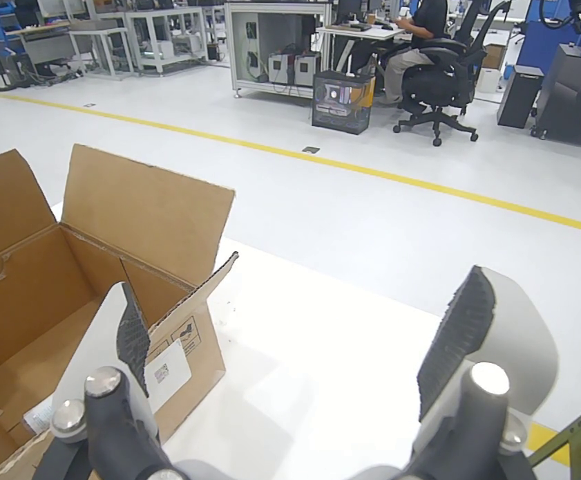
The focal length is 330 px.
Q: What distance is the office chair at (439, 92) from the camera at (metres)?
A: Its depth is about 2.62 metres.
Q: Compute the depth of the spot at (241, 235) in camera coordinates. I need it in metres.
A: It's 1.76 metres away.
Q: What distance is the spot at (176, 2) from the camera at (metres)?
A: About 4.69 metres.
